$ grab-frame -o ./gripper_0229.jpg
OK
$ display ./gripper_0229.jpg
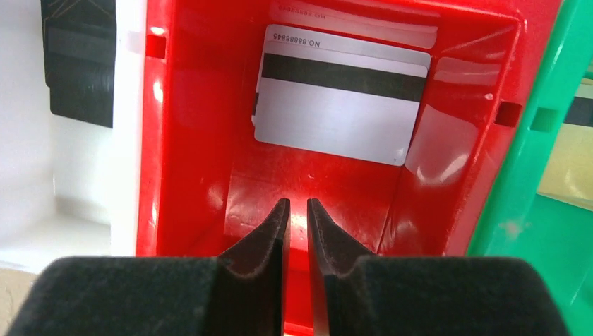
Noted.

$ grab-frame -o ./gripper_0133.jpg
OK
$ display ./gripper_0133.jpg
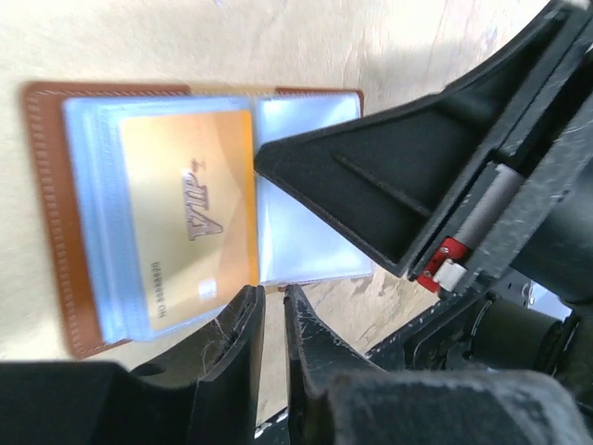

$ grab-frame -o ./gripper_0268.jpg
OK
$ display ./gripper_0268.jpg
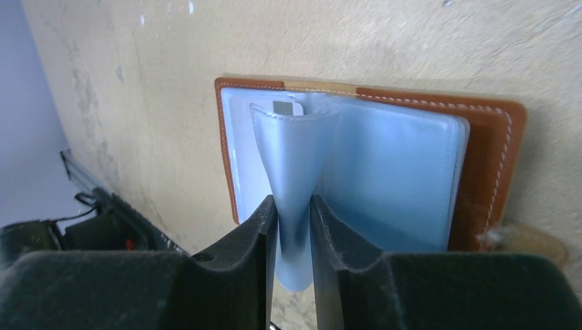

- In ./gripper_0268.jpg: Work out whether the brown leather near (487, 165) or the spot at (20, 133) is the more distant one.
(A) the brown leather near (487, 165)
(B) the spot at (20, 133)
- (B) the spot at (20, 133)
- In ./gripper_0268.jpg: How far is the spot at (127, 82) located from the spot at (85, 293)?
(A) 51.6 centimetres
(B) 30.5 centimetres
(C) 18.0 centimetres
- (B) 30.5 centimetres
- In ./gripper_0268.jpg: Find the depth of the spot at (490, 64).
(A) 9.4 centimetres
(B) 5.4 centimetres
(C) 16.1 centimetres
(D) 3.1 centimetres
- (A) 9.4 centimetres
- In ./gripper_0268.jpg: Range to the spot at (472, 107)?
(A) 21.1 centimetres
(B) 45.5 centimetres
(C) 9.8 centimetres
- (C) 9.8 centimetres
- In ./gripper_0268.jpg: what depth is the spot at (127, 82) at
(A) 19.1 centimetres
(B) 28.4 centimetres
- (B) 28.4 centimetres
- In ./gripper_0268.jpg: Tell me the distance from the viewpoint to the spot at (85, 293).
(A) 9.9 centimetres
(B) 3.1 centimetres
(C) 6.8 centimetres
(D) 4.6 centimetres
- (B) 3.1 centimetres
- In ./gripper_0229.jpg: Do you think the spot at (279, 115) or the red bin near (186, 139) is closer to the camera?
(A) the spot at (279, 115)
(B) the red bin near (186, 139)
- (B) the red bin near (186, 139)
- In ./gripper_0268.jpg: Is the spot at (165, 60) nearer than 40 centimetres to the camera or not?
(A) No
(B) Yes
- (B) Yes
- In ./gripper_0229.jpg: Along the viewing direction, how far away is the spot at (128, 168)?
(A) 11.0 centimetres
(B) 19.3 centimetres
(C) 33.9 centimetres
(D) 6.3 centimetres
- (A) 11.0 centimetres
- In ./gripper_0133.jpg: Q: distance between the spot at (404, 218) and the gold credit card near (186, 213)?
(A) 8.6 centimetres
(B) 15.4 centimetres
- (A) 8.6 centimetres
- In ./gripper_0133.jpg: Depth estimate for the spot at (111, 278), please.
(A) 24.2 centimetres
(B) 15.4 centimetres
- (B) 15.4 centimetres
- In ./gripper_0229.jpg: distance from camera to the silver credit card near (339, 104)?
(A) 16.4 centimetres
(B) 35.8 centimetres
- (A) 16.4 centimetres
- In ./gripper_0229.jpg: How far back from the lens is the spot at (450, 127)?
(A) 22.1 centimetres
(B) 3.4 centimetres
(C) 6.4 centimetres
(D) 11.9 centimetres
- (D) 11.9 centimetres
